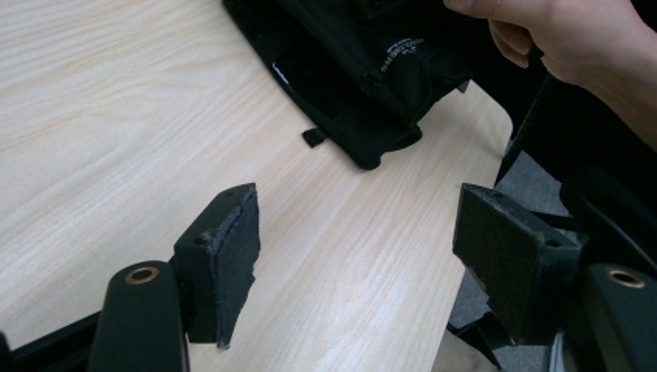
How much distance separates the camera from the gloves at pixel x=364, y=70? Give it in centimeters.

23.7 centimeters

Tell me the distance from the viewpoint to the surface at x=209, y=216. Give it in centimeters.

8.0 centimeters

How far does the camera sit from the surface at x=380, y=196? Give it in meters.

0.255 meters

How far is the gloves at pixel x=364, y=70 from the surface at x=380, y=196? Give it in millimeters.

92 millimeters

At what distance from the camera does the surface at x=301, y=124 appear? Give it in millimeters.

254 millimeters

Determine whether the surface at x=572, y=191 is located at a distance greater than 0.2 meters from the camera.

yes

